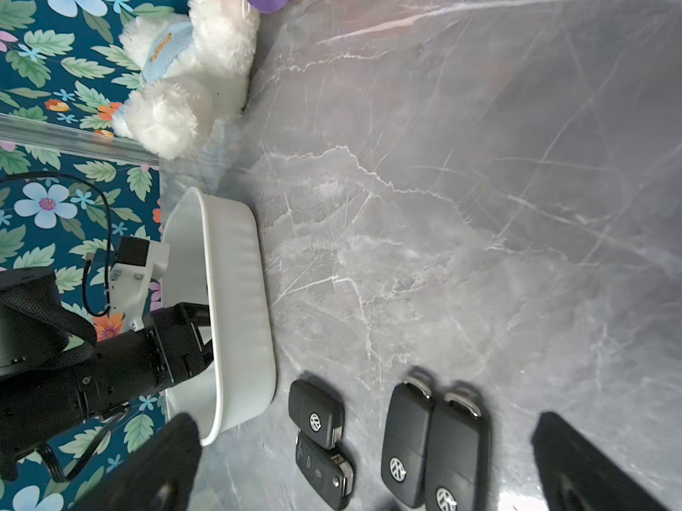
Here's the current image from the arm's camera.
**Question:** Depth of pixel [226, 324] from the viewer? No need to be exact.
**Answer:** 32 cm.

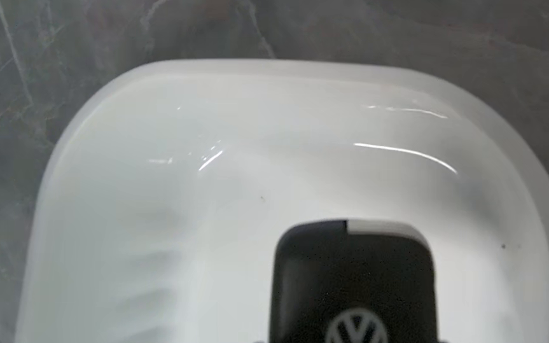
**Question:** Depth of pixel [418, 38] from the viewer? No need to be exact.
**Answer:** 16 cm.

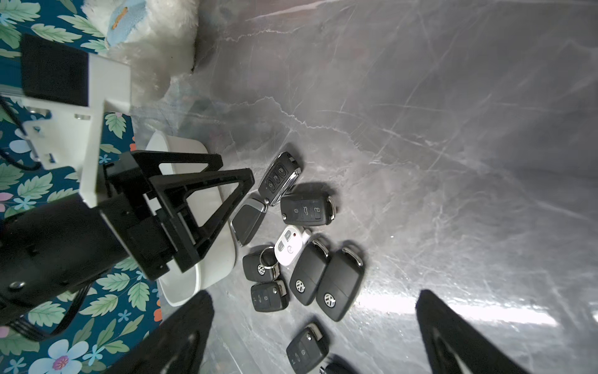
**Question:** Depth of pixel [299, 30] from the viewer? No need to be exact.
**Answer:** 23 cm.

